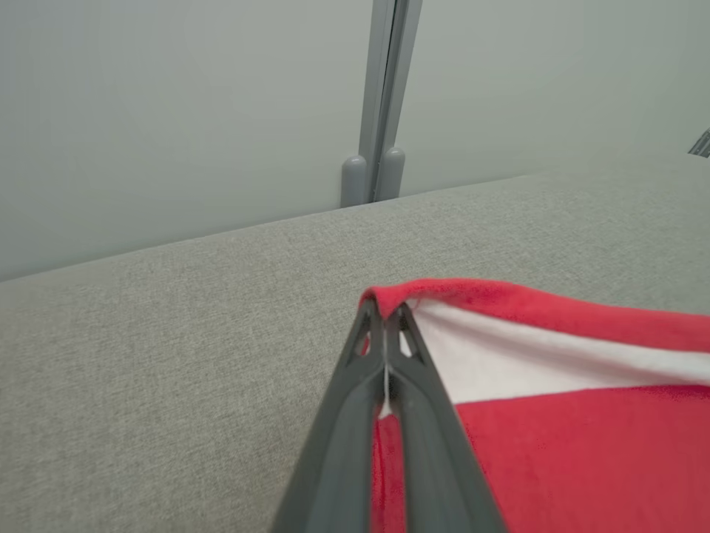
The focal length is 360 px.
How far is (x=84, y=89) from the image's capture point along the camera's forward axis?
385 mm

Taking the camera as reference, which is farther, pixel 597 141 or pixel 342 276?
pixel 597 141

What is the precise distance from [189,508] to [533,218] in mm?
300

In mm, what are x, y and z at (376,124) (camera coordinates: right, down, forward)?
(33, -212, 552)

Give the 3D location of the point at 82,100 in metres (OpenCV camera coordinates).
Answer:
(-0.274, -0.167, 0.392)

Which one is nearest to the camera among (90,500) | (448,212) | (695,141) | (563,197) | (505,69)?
(90,500)

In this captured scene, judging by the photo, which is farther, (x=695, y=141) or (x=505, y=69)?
(x=695, y=141)

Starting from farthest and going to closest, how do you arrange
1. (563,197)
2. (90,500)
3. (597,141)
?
(597,141)
(563,197)
(90,500)

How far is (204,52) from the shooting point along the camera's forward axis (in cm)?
40.1

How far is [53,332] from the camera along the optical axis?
0.20 metres

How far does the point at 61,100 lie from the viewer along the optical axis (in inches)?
15.14

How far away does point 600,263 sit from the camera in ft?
0.84

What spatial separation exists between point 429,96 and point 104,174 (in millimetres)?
440

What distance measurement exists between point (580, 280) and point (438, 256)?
102 mm

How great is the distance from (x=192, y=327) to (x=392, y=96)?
0.45 m

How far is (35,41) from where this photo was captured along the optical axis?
34.5 centimetres

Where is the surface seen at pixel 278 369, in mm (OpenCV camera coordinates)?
(-38, 52, 187)

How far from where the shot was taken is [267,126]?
1.589ft

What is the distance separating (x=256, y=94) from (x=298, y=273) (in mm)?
309

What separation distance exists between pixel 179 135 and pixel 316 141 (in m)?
0.17

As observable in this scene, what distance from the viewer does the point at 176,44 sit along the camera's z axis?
1.271 feet

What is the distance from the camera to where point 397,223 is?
28.6 centimetres

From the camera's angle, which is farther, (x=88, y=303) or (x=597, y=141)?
(x=597, y=141)
